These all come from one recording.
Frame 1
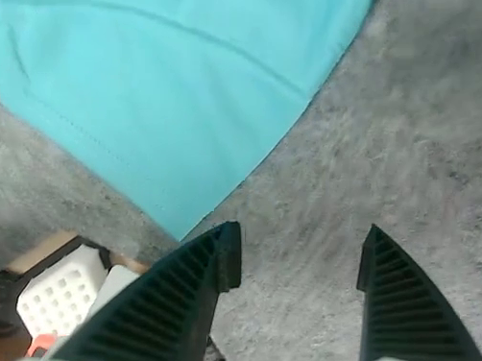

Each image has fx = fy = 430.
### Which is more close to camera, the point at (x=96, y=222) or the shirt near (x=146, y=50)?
the shirt near (x=146, y=50)

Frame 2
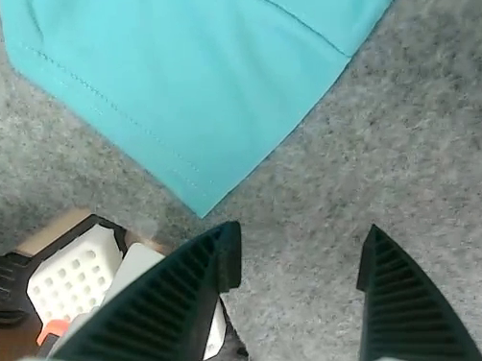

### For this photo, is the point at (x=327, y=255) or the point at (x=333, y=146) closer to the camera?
the point at (x=333, y=146)

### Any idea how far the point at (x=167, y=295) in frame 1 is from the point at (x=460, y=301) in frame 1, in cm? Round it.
19cm

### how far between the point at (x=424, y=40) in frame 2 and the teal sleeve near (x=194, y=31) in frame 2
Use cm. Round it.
9cm

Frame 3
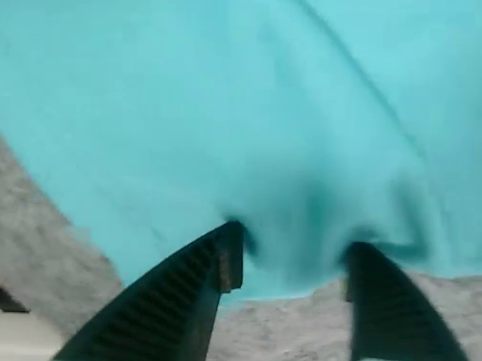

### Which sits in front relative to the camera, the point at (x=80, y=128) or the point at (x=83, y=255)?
the point at (x=80, y=128)

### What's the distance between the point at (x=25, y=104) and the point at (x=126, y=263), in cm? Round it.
6cm

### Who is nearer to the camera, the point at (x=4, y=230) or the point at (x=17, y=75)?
the point at (x=17, y=75)

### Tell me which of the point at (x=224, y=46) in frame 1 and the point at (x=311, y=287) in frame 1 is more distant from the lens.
the point at (x=311, y=287) in frame 1

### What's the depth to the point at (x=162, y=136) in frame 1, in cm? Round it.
21cm

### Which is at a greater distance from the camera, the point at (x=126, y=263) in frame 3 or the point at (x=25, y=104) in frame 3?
the point at (x=126, y=263) in frame 3

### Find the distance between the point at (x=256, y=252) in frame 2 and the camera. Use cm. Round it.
23cm

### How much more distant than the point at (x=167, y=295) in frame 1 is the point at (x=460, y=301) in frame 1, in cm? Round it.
13cm

